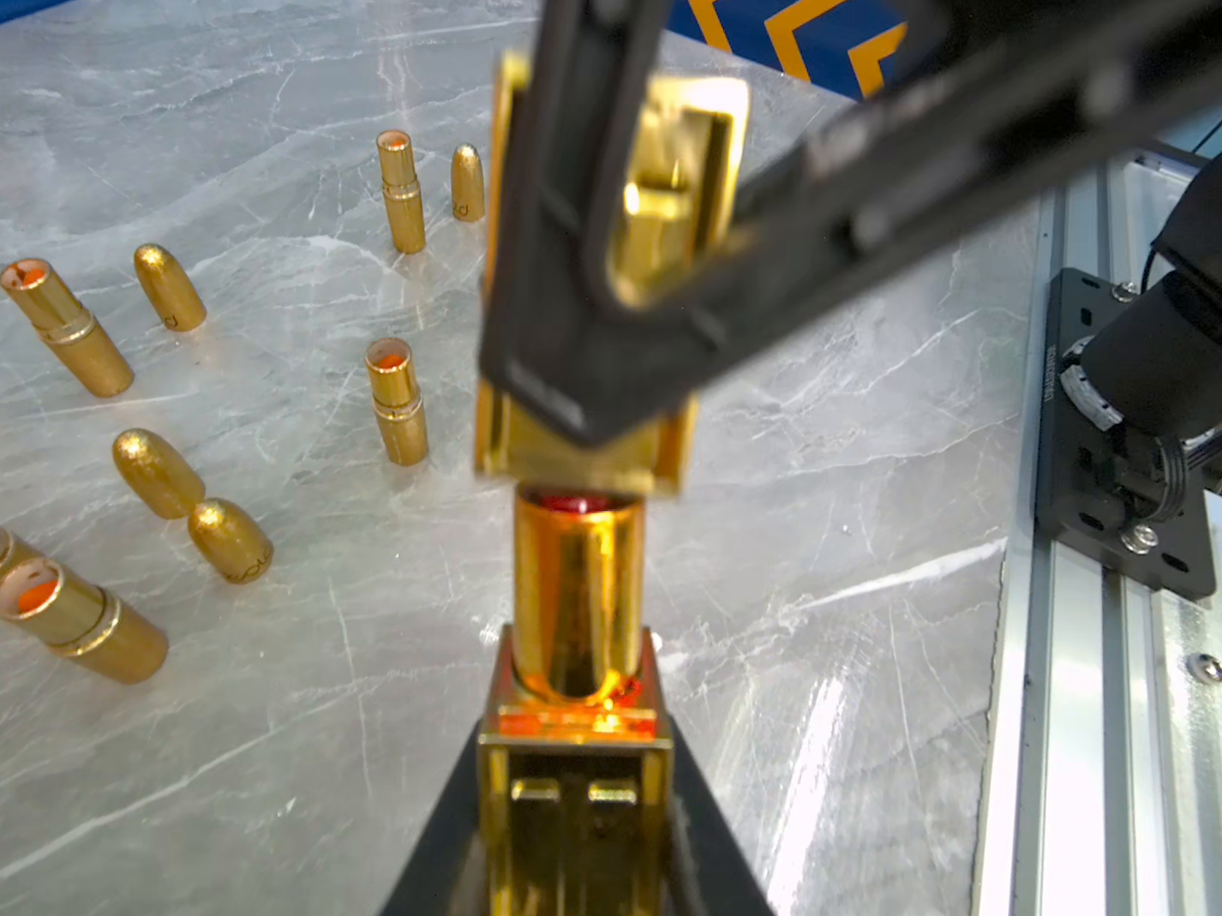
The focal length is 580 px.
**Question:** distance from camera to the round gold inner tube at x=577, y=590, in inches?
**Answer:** 2.7 inches

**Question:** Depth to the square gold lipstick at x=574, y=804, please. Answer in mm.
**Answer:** 70 millimetres

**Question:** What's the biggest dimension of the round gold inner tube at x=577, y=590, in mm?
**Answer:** 25 millimetres

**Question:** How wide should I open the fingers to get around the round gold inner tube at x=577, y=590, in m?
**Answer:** 0.016 metres

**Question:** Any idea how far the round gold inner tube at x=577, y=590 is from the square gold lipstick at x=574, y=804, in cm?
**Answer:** 2.5 centimetres

